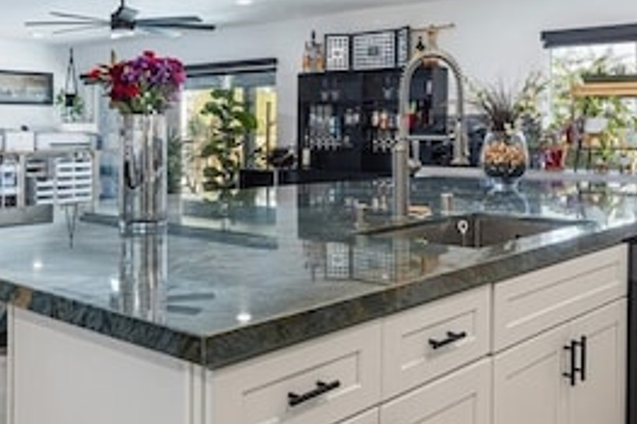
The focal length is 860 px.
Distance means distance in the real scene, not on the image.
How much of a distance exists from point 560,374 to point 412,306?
82cm

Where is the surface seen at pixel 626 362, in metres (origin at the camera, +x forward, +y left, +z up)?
(2.71, -0.96, -0.48)

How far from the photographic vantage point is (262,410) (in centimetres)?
128

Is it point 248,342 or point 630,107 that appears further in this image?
point 630,107

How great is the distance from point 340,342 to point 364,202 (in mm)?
1959

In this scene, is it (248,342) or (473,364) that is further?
(473,364)

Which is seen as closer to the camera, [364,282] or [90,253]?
[364,282]

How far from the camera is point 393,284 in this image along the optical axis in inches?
62.0

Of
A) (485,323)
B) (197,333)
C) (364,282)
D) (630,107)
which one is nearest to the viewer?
(197,333)

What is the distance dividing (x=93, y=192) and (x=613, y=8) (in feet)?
22.2

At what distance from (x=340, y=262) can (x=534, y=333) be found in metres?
0.60

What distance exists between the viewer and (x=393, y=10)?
7987 millimetres

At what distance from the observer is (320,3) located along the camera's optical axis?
792 cm

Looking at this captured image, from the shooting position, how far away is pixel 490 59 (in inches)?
291

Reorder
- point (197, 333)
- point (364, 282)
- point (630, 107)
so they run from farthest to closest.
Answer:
point (630, 107) → point (364, 282) → point (197, 333)

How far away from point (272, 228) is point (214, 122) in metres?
7.25

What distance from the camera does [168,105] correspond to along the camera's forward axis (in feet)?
7.57

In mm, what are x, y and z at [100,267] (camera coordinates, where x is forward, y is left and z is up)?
(1694, 438, -113)

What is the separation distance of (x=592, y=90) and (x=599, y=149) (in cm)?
55

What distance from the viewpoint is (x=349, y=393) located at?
146cm

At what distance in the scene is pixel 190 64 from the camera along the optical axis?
9.91m

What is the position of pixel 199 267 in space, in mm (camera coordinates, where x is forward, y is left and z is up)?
(1727, 242, -115)

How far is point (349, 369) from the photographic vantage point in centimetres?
146
